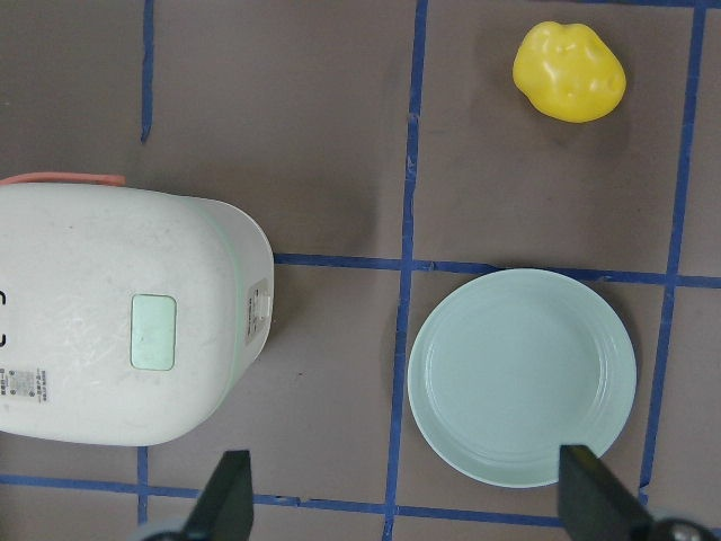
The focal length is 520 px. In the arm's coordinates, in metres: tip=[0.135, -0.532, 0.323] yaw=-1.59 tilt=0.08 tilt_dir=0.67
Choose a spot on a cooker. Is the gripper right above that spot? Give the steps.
Cooker: at (114, 283)
Where the gripper would land: (395, 314)
Gap right in the image ≈ -0.166 m
Gap up in the image ≈ 0.046 m
Image right, in the arm's axes = (cos(yaw), sin(yaw)) = (cos(-1.59), sin(-1.59)) = (-0.019, -1.000)
Image up, in the arm's axes = (-sin(yaw), cos(yaw)) = (1.000, -0.019)
Move = gap right × image right + gap up × image up = -0.166 × (-0.019, -1.000) + 0.046 × (1.000, -0.019) = (0.049, 0.165) m
Goal = tip + move = (0.135, -0.532) + (0.049, 0.165) = (0.184, -0.367) m
Distance to move = √(0.049² + 0.165²) = 0.172 m
Lined up (within 0.02 m)? 0.172 ≥ 0.02, so no
